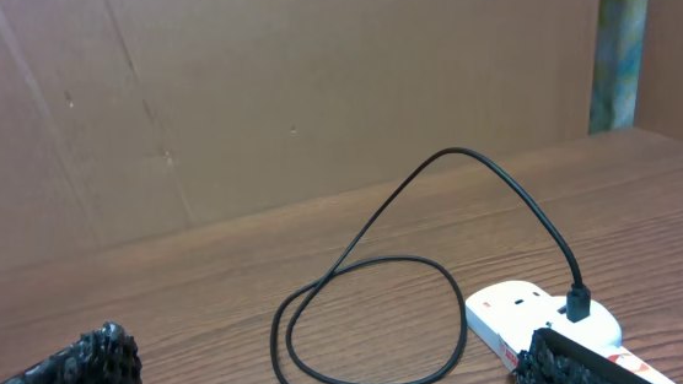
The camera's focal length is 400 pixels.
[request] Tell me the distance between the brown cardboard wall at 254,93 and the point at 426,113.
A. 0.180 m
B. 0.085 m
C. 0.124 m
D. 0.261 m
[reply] D
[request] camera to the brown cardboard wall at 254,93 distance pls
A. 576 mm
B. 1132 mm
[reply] A
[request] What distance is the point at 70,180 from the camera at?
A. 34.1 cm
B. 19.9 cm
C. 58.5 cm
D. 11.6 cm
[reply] C
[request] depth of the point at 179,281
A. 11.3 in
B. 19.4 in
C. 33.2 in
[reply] B
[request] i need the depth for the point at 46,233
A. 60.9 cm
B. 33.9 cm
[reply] A
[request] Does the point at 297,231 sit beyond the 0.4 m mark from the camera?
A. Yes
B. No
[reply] A
